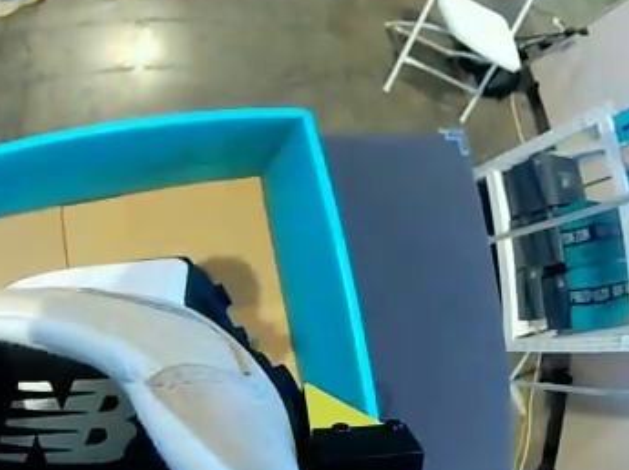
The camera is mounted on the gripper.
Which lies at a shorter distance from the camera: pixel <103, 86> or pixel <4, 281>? pixel <4, 281>
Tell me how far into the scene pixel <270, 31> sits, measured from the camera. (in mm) roughly 1393mm
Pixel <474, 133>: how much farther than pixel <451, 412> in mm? roughly 1298mm
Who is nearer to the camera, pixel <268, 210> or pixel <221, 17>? pixel <268, 210>
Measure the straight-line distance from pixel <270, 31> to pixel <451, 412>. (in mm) roughly 1460mm
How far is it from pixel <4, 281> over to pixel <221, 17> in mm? roughly 1393mm
